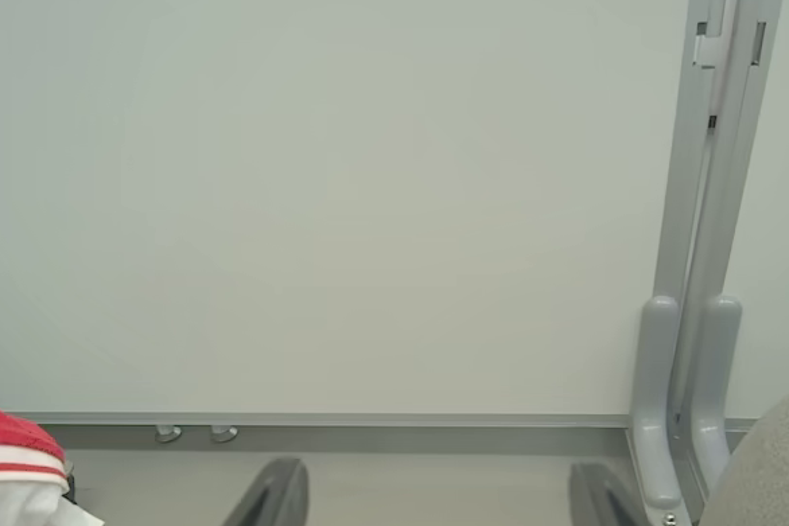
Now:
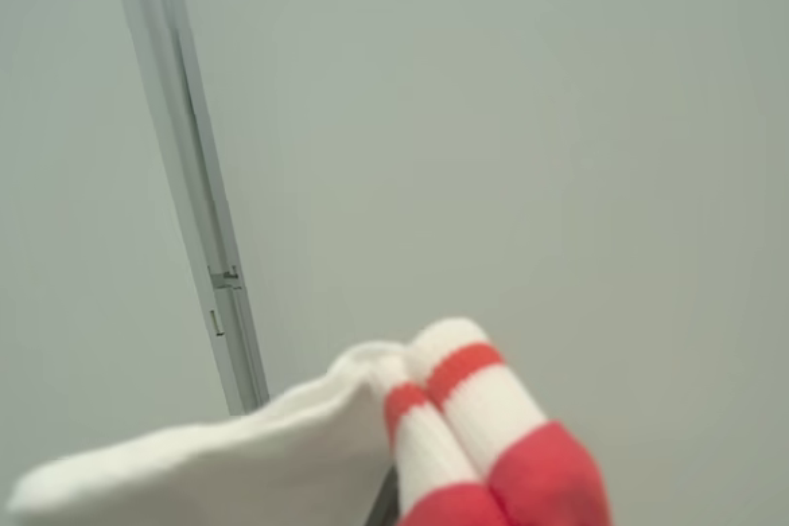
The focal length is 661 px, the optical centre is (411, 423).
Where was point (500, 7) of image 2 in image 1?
out of view
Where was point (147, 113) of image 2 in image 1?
out of view
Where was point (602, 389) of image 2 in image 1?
[269, 212]
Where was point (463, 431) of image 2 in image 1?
moved
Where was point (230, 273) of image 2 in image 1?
out of view
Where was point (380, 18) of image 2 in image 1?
out of view
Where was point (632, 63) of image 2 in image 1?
out of view
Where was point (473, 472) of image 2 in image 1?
moved
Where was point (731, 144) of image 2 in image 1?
out of view
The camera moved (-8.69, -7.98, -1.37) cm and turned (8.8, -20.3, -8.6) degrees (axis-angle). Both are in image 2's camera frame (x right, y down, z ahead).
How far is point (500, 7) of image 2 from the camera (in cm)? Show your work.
Match in image 1: out of view, so can't triangulate
Depth by eye ≈ 66.3 cm
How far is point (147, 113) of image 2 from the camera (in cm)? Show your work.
Match in image 1: out of view, so can't triangulate
Depth by eye ≈ 77.2 cm
